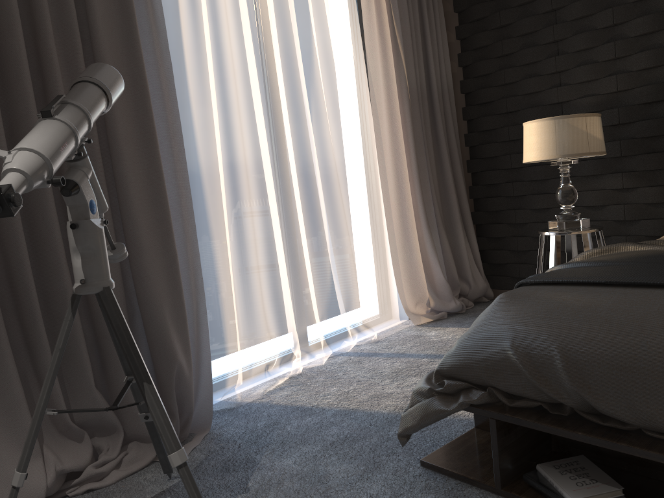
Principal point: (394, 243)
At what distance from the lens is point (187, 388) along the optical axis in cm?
226

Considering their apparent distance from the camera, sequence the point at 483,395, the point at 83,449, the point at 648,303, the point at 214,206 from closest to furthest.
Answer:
the point at 648,303 < the point at 483,395 < the point at 83,449 < the point at 214,206

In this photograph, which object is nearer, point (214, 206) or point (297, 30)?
point (214, 206)

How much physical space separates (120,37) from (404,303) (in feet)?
7.64

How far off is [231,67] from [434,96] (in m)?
1.77

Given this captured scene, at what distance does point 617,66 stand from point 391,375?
233 cm

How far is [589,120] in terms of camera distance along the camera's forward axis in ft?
10.1

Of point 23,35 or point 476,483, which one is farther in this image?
point 23,35

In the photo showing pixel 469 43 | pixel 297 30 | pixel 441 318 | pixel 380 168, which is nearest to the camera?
pixel 297 30

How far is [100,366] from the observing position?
2.13 metres

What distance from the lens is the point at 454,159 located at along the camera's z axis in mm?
4325

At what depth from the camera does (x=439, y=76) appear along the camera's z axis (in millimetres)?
4251

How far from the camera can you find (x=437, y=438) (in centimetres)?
212

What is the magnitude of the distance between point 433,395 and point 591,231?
5.74ft

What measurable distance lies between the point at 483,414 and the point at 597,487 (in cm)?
36

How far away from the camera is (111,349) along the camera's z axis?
2.08m

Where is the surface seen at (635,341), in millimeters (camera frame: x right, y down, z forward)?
(602, 246, 1430)

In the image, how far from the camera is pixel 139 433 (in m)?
2.13

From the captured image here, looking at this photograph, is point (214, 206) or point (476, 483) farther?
point (214, 206)

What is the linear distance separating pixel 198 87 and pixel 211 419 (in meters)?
1.48

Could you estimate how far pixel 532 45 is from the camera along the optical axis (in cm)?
389

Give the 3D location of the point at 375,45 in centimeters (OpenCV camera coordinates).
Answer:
(-12, -127, 365)

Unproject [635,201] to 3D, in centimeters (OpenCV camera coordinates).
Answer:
(149, -26, 354)
